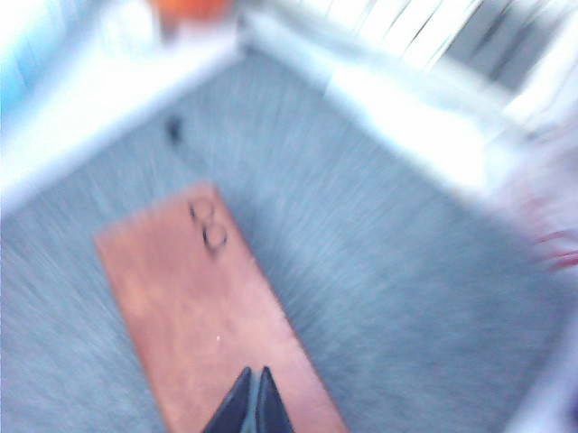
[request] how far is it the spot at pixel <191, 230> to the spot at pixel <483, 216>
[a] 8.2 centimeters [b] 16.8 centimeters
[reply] b
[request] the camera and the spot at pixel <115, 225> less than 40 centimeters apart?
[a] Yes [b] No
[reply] a
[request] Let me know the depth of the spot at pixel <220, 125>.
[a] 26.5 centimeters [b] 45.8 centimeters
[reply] a
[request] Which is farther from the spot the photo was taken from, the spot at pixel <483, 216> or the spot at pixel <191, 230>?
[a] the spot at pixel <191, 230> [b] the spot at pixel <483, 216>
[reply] b
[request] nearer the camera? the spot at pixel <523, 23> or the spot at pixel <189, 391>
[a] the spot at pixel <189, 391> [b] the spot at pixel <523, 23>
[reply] a
